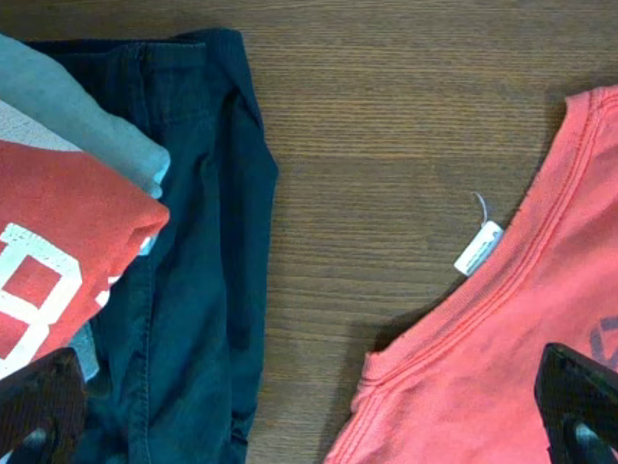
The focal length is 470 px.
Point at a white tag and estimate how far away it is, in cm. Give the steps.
Position in the image: (477, 252)
Edge pixels: (462, 271), (496, 225)
Size in the image = √((496 - 462)² + (271 - 225)²) = 57 px
Actual size ≈ 3.2 cm
Distance from the camera = focal length × actual size / size in the image = 470 × 3.2 / 57 = 26.4 cm
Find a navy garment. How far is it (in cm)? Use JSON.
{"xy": [179, 322], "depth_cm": 23.2}
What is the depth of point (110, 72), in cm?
23.4
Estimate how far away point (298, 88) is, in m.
0.279
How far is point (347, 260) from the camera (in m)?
0.268
